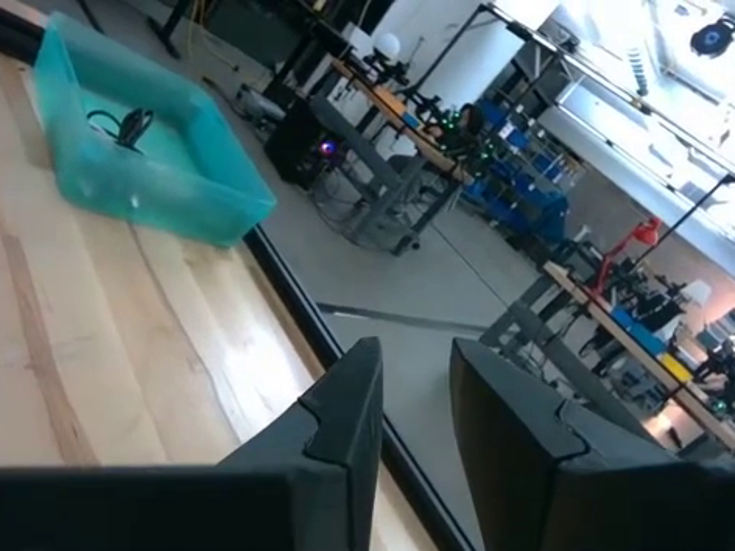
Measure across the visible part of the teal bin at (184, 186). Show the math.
Real span: about 24.6 cm
Edge pixels: (36, 92), (269, 214)
Span in the image = sqrt((269 - 36)^2 + (214 - 92)^2) = 263 px
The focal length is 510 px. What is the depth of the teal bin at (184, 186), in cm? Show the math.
Distance = focal length * real span / span in the image = 510 * 24.6 / 263 = 47.7 cm
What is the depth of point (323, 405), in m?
0.074
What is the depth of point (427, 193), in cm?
384.6
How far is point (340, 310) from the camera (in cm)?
252.5
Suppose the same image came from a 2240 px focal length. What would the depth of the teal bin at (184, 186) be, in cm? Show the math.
Distance = focal length * real span / span in the image = 2240 * 24.6 / 263 = 209.5 cm
